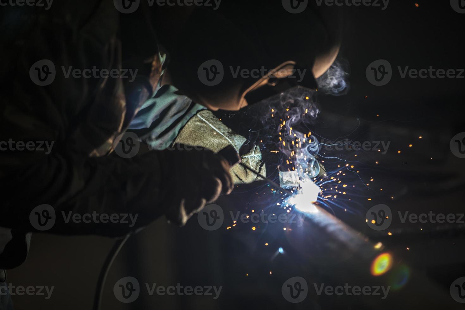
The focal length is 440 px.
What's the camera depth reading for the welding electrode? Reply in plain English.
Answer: Approximately 108.6 cm.
